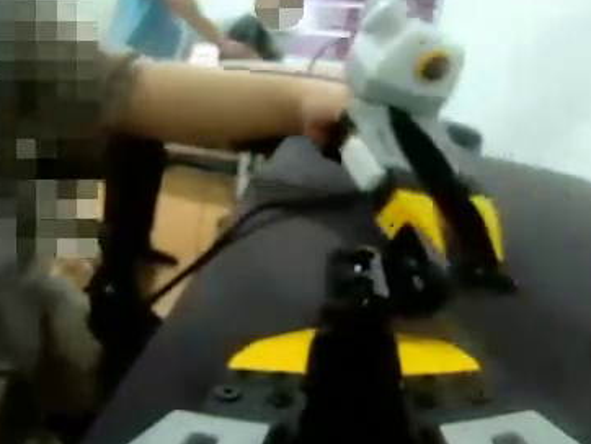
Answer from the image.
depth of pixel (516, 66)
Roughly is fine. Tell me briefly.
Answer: The depth at pixel (516, 66) is 36 inches.
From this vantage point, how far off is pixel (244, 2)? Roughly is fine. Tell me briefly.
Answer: Measured from the camera, pixel (244, 2) is 84 inches away.
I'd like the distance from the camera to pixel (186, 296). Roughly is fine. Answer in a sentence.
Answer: The distance between the camera and pixel (186, 296) comes out to 6 inches.
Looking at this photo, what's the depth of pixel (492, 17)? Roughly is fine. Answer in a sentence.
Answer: The distance between the camera and pixel (492, 17) comes out to 41 inches.
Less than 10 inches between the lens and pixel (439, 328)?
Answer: Yes.
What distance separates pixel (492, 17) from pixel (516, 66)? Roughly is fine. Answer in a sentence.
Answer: Pixel (516, 66) lies at a distance from pixel (492, 17) of about 12 inches.
